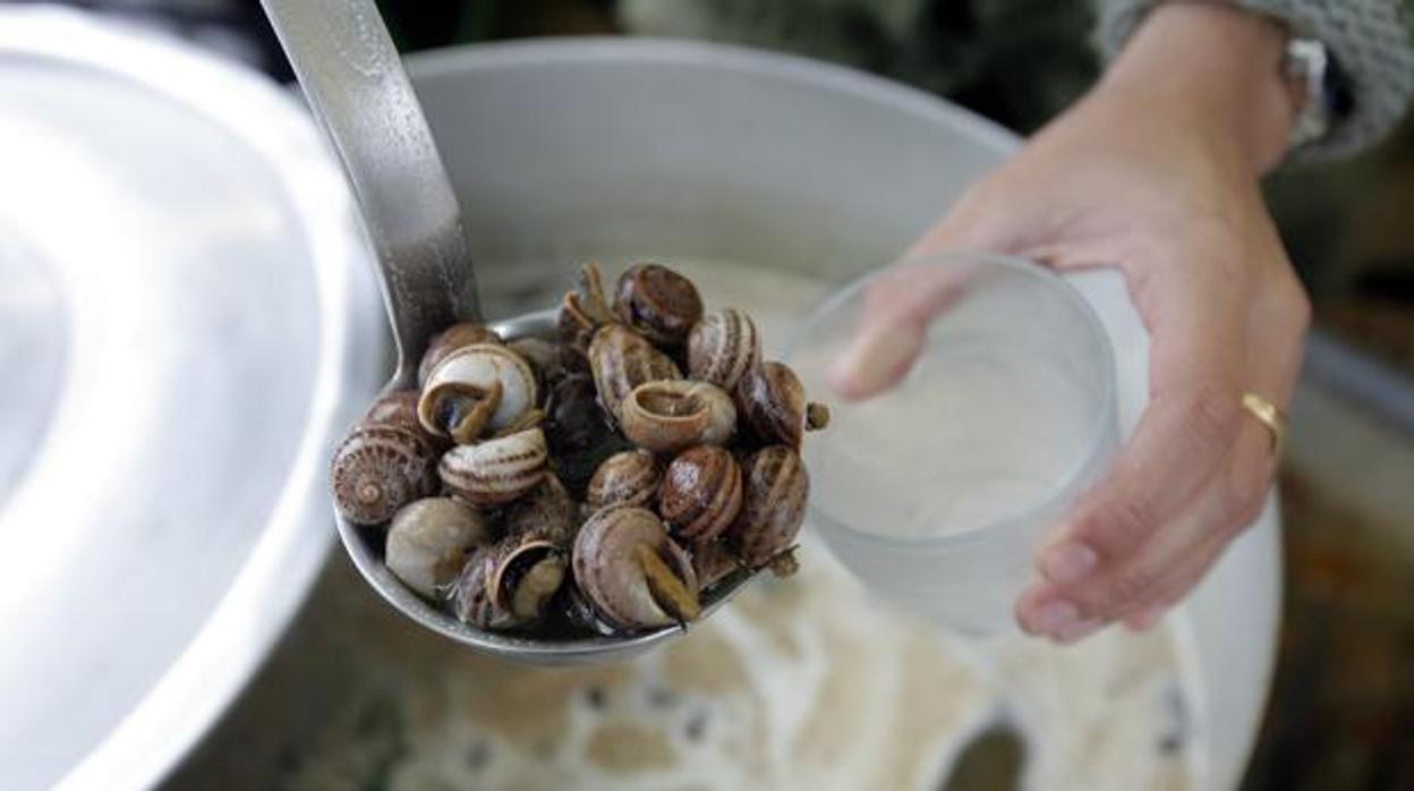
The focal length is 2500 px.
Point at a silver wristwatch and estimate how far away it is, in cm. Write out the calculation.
Position in the image: (1312, 91)
Edges: (1310, 39), (1315, 142)
Apparent size = sqrt((1315 - 1310)^2 + (142 - 39)^2) = 103 px
True size ≈ 2.8 cm
Distance = focal length * true size / apparent size = 2500 * 2.8 / 103 = 68.0 cm
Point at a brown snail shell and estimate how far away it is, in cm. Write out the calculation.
Position in the image: (633, 569)
Edges: (587, 521), (682, 621)
Apparent size = sqrt((682 - 587)^2 + (621 - 521)^2) = 138 px
True size ≈ 2.7 cm
Distance = focal length * true size / apparent size = 2500 * 2.7 / 138 = 48.9 cm
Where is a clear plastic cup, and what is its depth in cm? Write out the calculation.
Position in the image: (961, 434)
Edges: (910, 607), (1014, 260)
Apparent size = sqrt((1014 - 910)^2 + (607 - 260)^2) = 362 px
True size ≈ 8.9 cm
Distance = focal length * true size / apparent size = 2500 * 8.9 / 362 = 61.5 cm
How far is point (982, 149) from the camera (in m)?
0.72
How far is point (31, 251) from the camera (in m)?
0.63
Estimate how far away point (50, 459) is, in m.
0.59
